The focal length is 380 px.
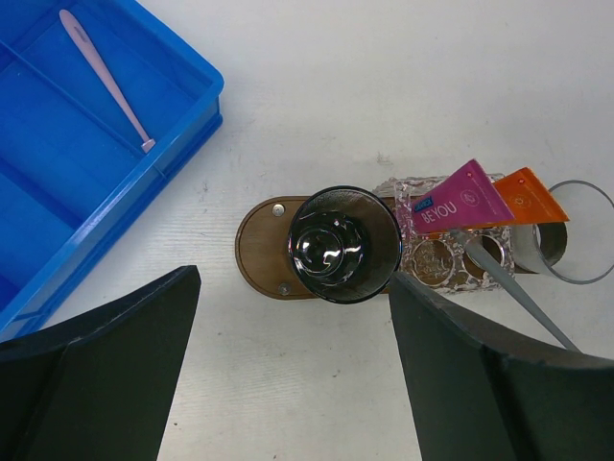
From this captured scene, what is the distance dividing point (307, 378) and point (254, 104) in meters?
0.29

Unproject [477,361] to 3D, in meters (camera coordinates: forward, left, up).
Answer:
(0.072, -0.033, -0.024)

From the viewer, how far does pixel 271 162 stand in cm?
39.7

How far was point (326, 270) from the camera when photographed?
1.039 ft

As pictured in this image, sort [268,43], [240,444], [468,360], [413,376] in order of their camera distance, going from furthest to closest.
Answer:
1. [268,43]
2. [240,444]
3. [413,376]
4. [468,360]

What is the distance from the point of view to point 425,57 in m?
0.44

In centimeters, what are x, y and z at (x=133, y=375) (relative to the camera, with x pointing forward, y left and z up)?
(9.6, 4.4, -3.6)

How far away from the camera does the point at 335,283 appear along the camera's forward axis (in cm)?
30.0

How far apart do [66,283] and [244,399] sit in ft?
0.65

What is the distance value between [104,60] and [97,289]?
0.23 metres

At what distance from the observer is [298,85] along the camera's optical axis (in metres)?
0.41

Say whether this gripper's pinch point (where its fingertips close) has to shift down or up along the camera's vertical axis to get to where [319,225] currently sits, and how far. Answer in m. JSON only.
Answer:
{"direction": "up", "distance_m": 0.025}

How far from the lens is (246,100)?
1.305 ft

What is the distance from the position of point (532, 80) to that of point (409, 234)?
0.32 m

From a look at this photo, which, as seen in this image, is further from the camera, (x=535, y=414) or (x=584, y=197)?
(x=584, y=197)

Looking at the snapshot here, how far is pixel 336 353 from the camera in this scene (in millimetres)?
392

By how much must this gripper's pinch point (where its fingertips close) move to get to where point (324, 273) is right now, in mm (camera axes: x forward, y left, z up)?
(166, -21, -15)

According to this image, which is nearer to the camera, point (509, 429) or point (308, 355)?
point (509, 429)

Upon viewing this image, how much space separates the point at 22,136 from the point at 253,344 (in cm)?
29.8

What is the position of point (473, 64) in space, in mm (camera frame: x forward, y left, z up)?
(448, -202, 203)

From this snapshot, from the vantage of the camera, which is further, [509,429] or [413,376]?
[413,376]

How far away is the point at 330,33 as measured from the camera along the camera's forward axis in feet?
1.38

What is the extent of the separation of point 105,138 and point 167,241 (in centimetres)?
11.7

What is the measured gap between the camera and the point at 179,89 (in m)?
0.38

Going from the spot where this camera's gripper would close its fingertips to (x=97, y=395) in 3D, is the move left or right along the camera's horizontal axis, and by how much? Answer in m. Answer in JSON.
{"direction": "left", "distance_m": 0.039}

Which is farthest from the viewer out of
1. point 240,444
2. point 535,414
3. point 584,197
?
point 240,444

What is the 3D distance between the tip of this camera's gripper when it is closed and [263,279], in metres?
0.21
